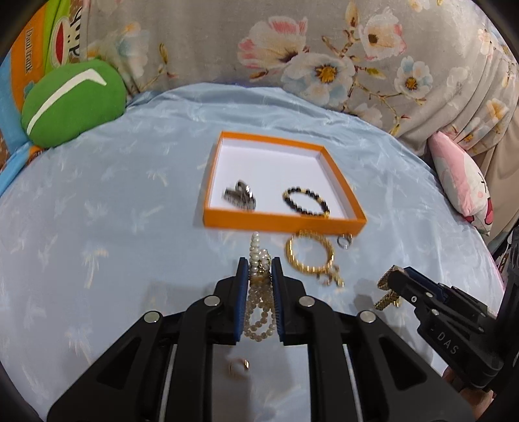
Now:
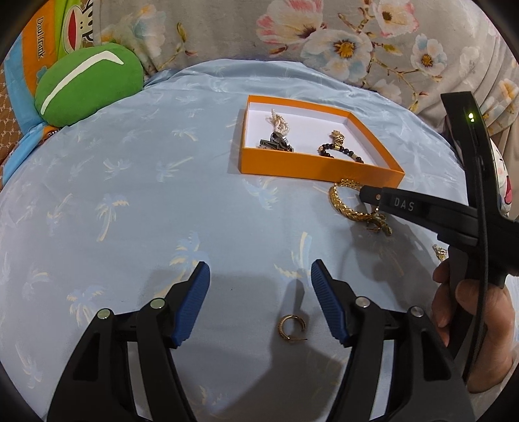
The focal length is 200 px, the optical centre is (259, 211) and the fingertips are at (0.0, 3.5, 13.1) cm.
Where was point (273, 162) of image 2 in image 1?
[233, 219]
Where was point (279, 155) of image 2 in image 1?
[239, 214]
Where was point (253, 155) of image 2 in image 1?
[215, 214]
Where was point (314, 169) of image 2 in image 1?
[272, 224]
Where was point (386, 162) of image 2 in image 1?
[351, 205]
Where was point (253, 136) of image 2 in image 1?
[221, 181]
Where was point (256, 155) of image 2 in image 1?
[218, 215]
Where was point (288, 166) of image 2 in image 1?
[248, 222]
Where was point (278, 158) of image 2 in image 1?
[238, 216]
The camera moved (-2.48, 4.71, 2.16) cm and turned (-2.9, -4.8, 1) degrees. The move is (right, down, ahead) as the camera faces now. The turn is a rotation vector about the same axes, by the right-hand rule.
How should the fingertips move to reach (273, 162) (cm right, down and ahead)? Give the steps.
Same point in image 1: (233, 219)
Lens distortion: small
Corrected for the turn = (233, 219) rotated by (2.9, 4.8, -1) degrees = (250, 209)
Shift in y = 209 - 162 = 47 px
Pixels from centre = 209 - 211 = -2 px
Depth = (focal length * move down - pixels from centre * move ahead) / shift = (200 * 4.71 - (-2) * 2.16) / 47 = (942 - (-4.32)) / 47 = 946.32 / 47 = 20.1 cm
Right of the camera = (x - centre x) * depth / focal length = (273 - 259) * 20.1 / 200 = 1.4 cm
Down from the camera = (y - centre y) * depth / focal length = (162 - 211) * 20.1 / 200 = -4.9 cm
Offset = (right, down, depth) - fingertips = (1.4, -4.9, 20.1) - (0.0, 3.5, 13.1) = (1.4, -8.4, 7.0) cm
Between the fingers? no
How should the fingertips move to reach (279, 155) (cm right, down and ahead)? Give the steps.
Same point in image 1: (239, 214)
Lens distortion: small
Corrected for the turn = (239, 214) rotated by (2.9, 4.8, -1) degrees = (256, 204)
Shift in y = 204 - 155 = 49 px
Pixels from centre = 204 - 211 = -7 px
Depth = (focal length * move down - pixels from centre * move ahead) / shift = (200 * 4.71 - (-7) * 2.16) / 49 = (942 - (-15.12)) / 49 = 957.12 / 49 = 19.5 cm
Right of the camera: about 2.0 cm
Down from the camera: about -5.7 cm
Offset = (right, down, depth) - fingertips = (2.0, -5.7, 19.5) - (0.0, 3.5, 13.1) = (2.0, -9.2, 6.4) cm
Between the fingers? no
